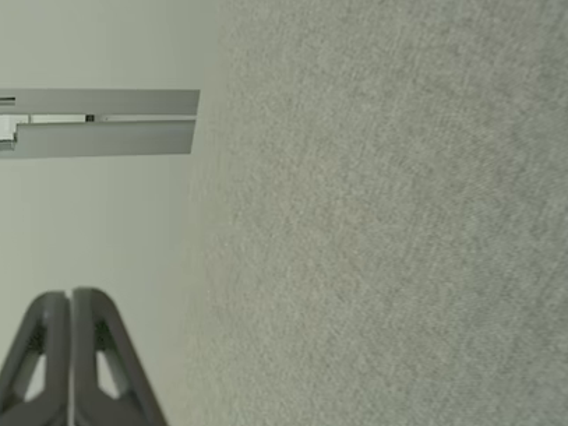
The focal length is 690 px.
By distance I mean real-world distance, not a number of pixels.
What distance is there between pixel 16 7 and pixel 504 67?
59.4cm

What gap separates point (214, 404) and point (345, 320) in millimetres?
151

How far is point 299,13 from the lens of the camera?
29.6 centimetres

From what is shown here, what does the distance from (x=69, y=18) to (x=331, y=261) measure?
53.6cm

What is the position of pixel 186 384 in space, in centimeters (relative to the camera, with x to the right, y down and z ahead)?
(-5.9, 10.8, 43.6)

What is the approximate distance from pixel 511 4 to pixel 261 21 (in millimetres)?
156

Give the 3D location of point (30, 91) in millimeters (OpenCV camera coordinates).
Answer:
(-266, -135, 718)

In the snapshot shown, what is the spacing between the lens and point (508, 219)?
19.6 cm

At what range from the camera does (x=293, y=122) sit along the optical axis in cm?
29.7

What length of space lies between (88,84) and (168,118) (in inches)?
4.01

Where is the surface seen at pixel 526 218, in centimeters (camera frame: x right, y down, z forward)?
(5.5, 0.2, 19.1)

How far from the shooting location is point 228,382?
36.0 centimetres

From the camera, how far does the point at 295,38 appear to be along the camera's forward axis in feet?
0.976

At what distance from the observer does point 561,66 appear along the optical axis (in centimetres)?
18.3

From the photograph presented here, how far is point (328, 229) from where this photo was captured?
27.0 centimetres

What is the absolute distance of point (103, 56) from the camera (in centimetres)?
73.2

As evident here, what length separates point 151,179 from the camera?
32.56 inches
